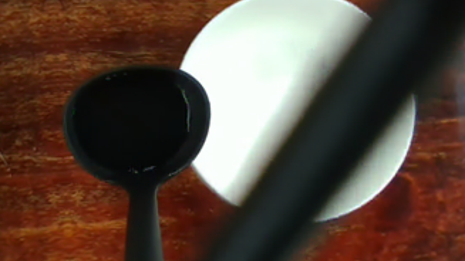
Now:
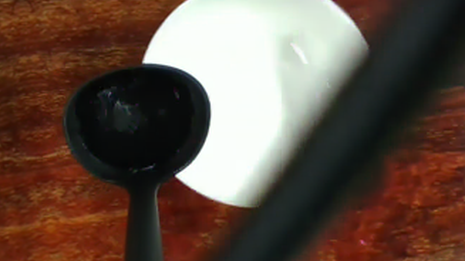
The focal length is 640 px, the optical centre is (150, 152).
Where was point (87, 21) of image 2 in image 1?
[118, 24]
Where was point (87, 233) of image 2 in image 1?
[105, 240]
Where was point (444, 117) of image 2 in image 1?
out of view
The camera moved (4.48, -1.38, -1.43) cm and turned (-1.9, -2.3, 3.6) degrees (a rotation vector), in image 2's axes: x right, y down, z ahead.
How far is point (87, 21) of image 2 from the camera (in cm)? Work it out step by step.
Same point in image 1: (118, 24)
Lens distortion: small
Corrected for the turn = (118, 24) rotated by (1.9, 2.3, -3.6) degrees = (135, 3)
Parallax in x = 135 − 87 = 48 px
Pixels from centre = 135 − 150 = -15 px
Depth = (focal length × move right − pixels from centre × move ahead) ÷ parallax = (640 × 4.48 − (-15) × (-1.43)) ÷ 48 = (2867.2 − 21.45) ÷ 48 = 2845.75 ÷ 48 = 59.3 cm
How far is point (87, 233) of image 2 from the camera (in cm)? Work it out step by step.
Same point in image 1: (105, 240)
Lens distortion: small
Corrected for the turn = (105, 240) rotated by (1.9, 2.3, -3.6) degrees = (136, 220)
Parallax in x = 136 − 87 = 49 px
Pixels from centre = 136 − 150 = -14 px
Depth = (focal length × move right − pixels from centre × move ahead) ÷ parallax = (640 × 4.48 − (-14) × (-1.43)) ÷ 49 = (2867.2 − 20.02) ÷ 49 = 2847.18 ÷ 49 = 58.1 cm
